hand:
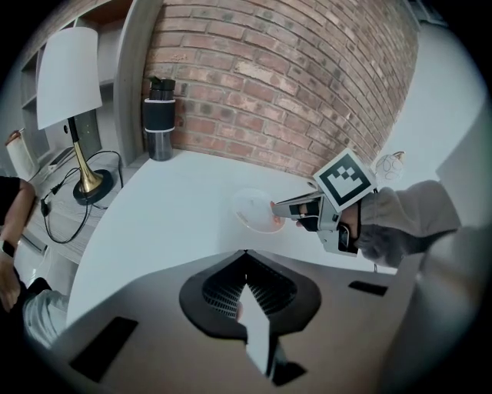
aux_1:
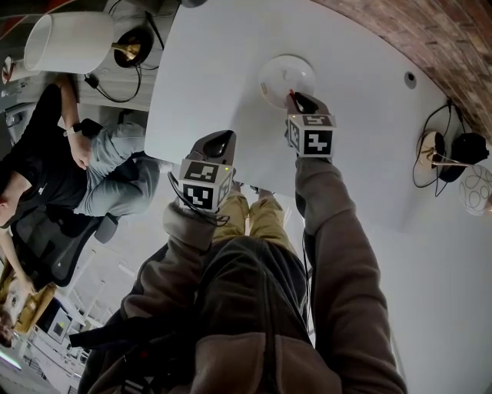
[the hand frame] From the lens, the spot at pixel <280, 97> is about 33.5 cm away.
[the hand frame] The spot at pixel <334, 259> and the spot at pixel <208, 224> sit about 33.8 cm from each other.
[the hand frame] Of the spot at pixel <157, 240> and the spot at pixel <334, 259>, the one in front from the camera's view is the spot at pixel <157, 240>.
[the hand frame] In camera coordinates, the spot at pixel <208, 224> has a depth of 22.9 cm.
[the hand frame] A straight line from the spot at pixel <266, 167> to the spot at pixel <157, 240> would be 49.6 cm long.
